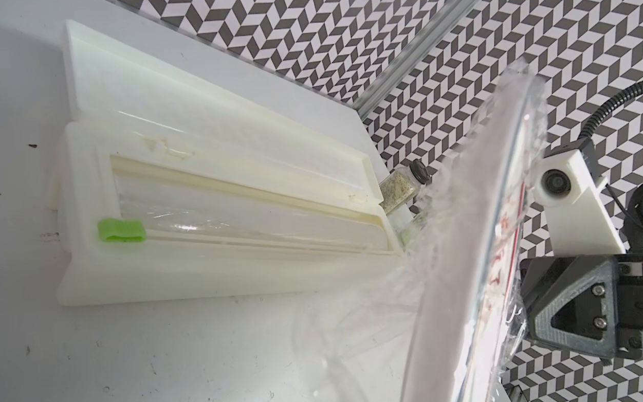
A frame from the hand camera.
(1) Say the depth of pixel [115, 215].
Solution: 232 millimeters
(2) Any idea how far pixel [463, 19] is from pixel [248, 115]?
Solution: 621 millimeters
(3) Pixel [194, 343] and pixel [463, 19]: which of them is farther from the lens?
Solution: pixel [463, 19]
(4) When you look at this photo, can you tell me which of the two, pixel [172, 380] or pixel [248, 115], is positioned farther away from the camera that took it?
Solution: pixel [248, 115]
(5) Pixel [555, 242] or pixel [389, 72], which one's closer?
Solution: pixel [555, 242]
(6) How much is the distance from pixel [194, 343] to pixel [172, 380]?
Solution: 34 millimeters
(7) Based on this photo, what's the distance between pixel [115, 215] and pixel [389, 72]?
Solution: 745 millimeters
